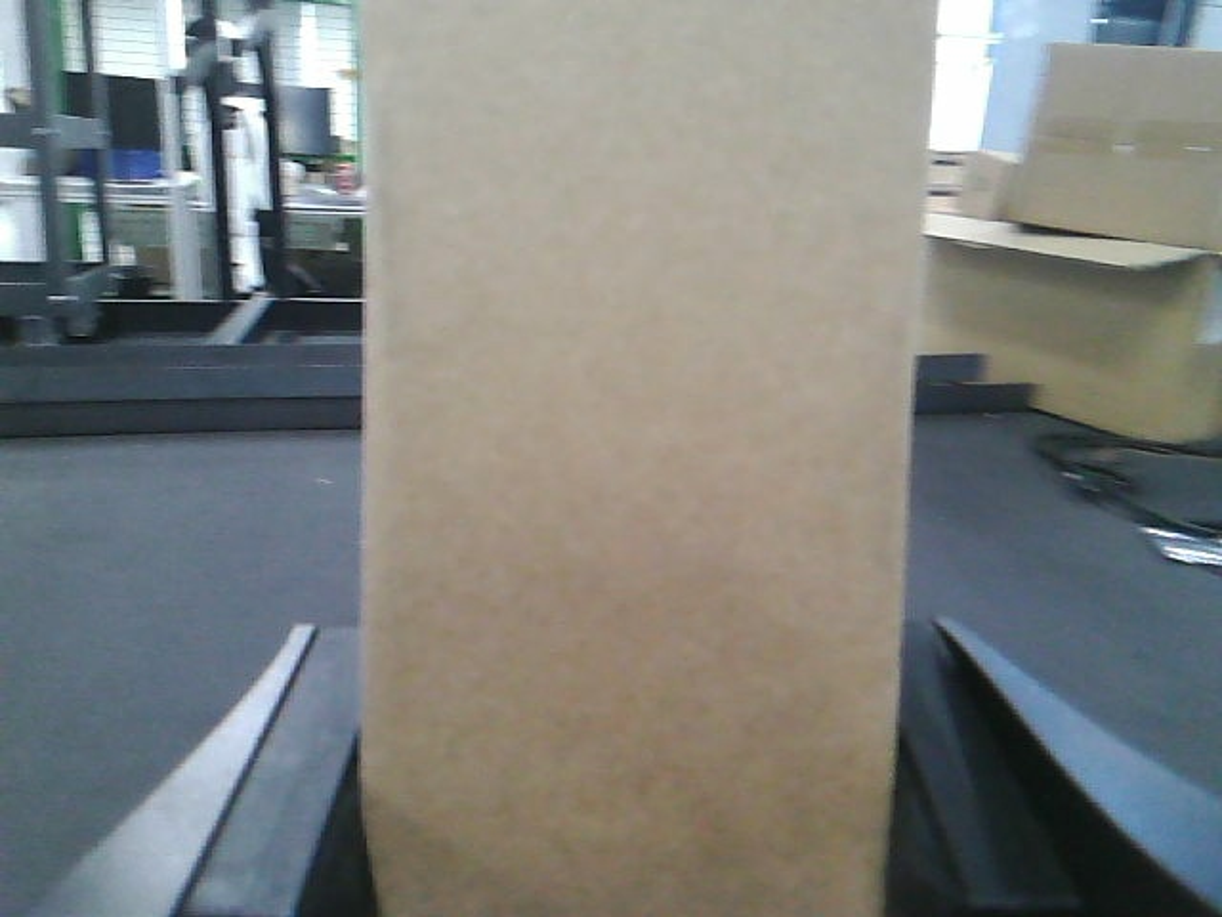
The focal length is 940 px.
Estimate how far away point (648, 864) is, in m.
0.09
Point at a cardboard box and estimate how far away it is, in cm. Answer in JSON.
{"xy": [650, 423], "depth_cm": 8.5}
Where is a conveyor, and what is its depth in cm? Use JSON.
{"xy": [174, 537], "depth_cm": 79.9}
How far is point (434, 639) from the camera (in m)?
0.09
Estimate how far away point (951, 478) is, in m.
1.06
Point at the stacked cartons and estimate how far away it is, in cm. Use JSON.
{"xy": [1127, 155], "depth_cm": 115.1}
